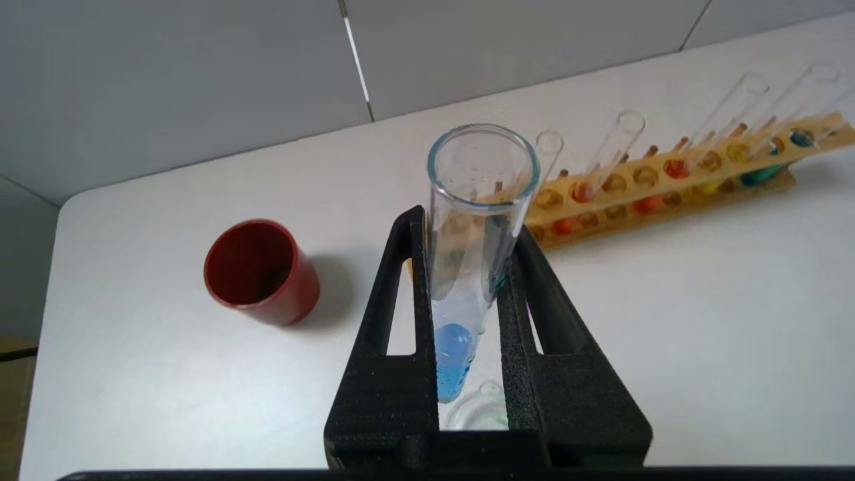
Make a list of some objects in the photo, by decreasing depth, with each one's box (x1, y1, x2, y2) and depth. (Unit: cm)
- red plastic cup: [204, 219, 320, 325], 43.4 cm
- clear glass flask: [446, 379, 508, 431], 38.8 cm
- wooden test tube rack: [525, 112, 855, 249], 37.7 cm

